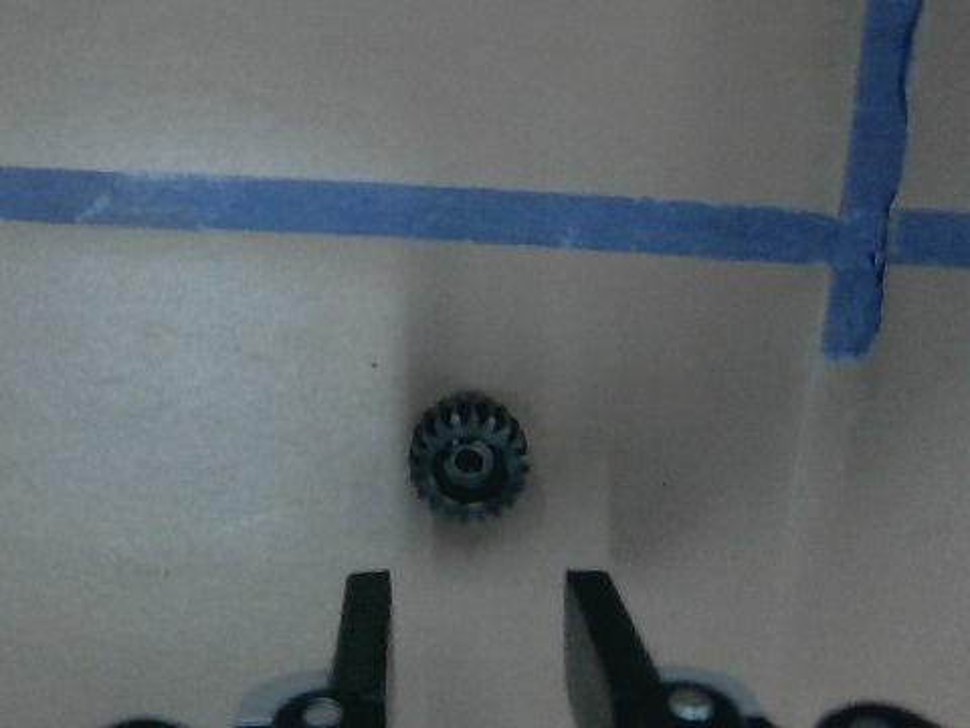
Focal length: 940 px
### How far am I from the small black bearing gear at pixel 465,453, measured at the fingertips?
3.1 centimetres away.

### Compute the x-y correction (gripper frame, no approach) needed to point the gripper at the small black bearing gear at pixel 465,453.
Move the gripper 0.1 centimetres to the left and 2.6 centimetres up.

